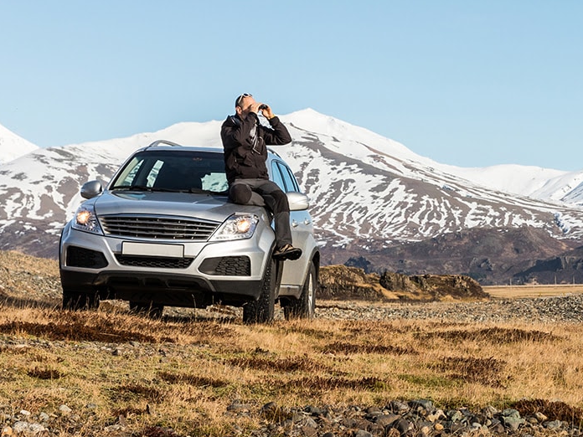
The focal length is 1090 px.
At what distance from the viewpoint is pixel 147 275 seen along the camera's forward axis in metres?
16.9

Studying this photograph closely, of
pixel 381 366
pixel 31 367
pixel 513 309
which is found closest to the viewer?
pixel 31 367

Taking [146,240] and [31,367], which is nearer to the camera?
[31,367]

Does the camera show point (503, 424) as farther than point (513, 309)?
No

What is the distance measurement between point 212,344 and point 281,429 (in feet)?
20.5

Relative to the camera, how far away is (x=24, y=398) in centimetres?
1161

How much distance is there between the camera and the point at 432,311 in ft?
159

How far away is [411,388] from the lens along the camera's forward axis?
557 inches

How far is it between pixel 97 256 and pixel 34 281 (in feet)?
85.6

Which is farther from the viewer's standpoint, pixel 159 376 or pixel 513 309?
pixel 513 309

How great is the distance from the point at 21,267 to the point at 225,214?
109 ft

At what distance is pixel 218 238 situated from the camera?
670 inches

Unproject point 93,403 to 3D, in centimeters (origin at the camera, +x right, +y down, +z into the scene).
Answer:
(-209, 196, 1176)

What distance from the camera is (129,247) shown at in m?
17.0

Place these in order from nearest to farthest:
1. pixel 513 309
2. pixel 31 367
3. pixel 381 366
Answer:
pixel 31 367 < pixel 381 366 < pixel 513 309

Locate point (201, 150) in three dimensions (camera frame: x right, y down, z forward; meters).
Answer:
(-1.58, -1.20, 19.39)

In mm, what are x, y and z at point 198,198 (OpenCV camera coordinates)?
(-1489, -318, 17787)

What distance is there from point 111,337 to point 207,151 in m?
4.06

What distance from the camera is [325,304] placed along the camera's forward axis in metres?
53.0

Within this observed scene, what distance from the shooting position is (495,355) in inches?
719

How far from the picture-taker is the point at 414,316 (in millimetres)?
36942

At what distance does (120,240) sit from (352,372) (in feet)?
14.2

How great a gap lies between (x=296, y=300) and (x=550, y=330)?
700 centimetres
